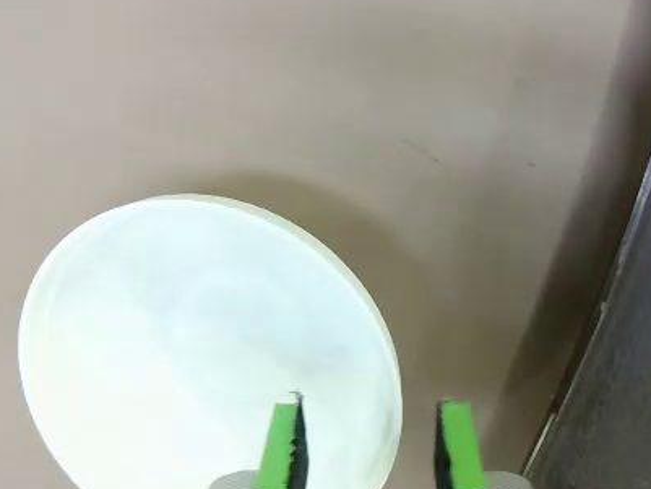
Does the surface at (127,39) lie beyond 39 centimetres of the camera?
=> no
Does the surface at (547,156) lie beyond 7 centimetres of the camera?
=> yes
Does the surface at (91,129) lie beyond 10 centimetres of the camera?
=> yes
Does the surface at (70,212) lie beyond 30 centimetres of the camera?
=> no
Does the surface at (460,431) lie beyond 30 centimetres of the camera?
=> no
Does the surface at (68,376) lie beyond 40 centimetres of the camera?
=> no
